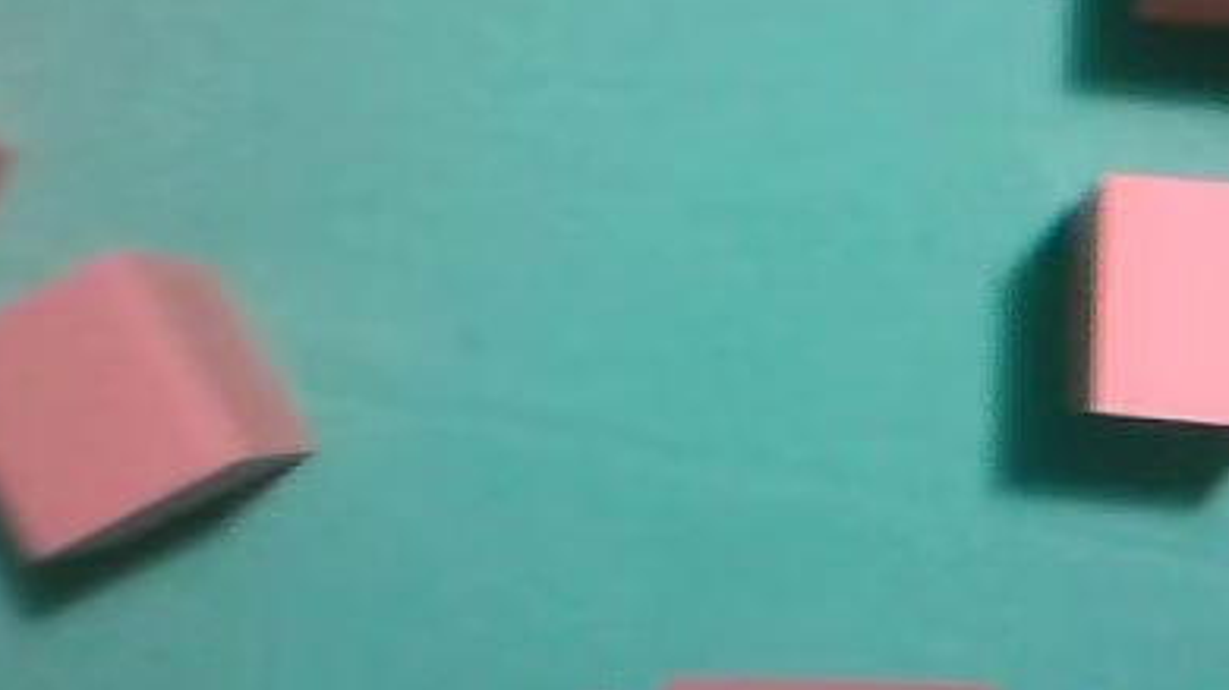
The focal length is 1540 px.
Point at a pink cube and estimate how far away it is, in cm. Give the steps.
Location: (115, 398)
Opposite edges: (54, 280), (170, 511)
Size in the image = √((170 - 54)² + (511 - 280)²) = 258 px
Real size ≈ 3.4 cm
Distance from the camera = focal length · real size / size in the image = 1540 · 3.4 / 258 = 20.3 cm
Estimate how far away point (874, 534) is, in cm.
23.5
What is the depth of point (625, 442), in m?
0.236
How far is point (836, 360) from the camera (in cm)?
23.5
